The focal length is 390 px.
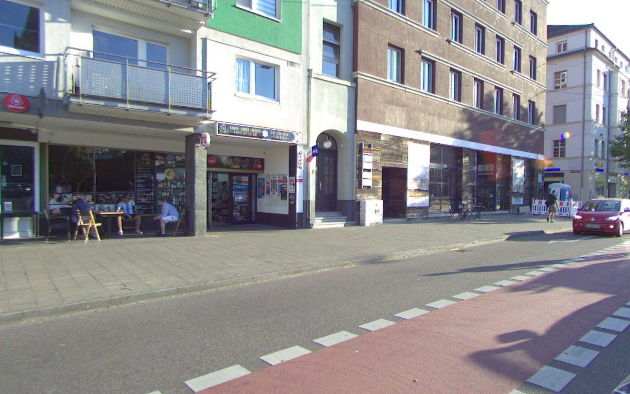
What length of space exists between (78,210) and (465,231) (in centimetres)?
1278

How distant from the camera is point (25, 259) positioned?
795 cm

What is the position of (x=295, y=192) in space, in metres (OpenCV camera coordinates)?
(-0.72, -0.17, 14.63)

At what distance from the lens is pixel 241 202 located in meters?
16.5

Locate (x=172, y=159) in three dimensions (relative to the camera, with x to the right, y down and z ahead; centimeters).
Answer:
(-513, -130, 1400)

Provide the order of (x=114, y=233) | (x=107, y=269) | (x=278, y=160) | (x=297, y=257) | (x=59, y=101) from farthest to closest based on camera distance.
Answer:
(x=278, y=160) > (x=114, y=233) > (x=59, y=101) > (x=297, y=257) > (x=107, y=269)

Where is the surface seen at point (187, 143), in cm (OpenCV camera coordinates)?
(-409, -164, 1241)

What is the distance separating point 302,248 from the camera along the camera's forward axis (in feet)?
33.0

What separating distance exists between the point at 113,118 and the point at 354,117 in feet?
30.6

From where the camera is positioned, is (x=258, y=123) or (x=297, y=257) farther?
(x=258, y=123)

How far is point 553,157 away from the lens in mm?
39832

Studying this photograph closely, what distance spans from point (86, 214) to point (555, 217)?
21.8m

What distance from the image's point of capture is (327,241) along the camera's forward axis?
11.3 m

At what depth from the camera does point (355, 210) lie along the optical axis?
16.5 m

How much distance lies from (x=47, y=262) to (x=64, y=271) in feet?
3.32

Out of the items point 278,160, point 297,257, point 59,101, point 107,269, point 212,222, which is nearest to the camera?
point 107,269

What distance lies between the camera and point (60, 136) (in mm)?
11870

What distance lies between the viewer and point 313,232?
43.9ft

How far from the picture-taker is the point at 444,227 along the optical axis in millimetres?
15722

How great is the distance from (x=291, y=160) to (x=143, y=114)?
5700mm

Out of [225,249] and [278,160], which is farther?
[278,160]

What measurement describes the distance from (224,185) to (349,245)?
30.5ft

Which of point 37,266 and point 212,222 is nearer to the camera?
point 37,266
